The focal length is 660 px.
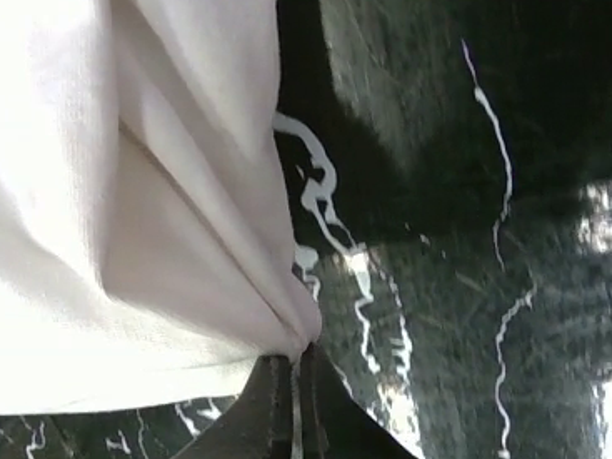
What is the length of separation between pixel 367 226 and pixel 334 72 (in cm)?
3.9

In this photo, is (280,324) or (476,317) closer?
(280,324)

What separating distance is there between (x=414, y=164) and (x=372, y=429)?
0.076 m

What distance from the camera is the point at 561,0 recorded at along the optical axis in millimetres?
128

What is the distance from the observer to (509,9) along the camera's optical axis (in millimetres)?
132

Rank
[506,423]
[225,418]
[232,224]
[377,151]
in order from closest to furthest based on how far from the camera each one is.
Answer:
[225,418] < [232,224] < [377,151] < [506,423]

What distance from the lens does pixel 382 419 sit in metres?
0.195

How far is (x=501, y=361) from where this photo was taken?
0.562 feet

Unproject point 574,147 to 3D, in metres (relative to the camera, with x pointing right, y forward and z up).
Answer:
(0.057, 0.140, 0.017)

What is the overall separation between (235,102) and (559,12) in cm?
6.5

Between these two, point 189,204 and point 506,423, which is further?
point 506,423

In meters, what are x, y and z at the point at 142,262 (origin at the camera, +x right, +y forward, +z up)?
(-0.030, 0.121, -0.006)

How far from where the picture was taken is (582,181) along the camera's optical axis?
0.143 meters

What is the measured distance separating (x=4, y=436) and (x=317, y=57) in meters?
0.218

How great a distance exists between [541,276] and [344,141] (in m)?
0.057

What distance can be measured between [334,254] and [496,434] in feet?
0.233

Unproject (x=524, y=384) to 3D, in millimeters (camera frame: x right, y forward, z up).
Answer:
(59, 172, -42)

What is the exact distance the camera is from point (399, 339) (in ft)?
0.586

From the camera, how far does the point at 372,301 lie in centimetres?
17.6

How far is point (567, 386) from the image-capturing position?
168 millimetres

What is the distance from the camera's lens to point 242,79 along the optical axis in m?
0.130

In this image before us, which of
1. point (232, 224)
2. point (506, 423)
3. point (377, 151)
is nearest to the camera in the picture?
point (232, 224)

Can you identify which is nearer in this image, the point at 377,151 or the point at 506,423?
the point at 377,151
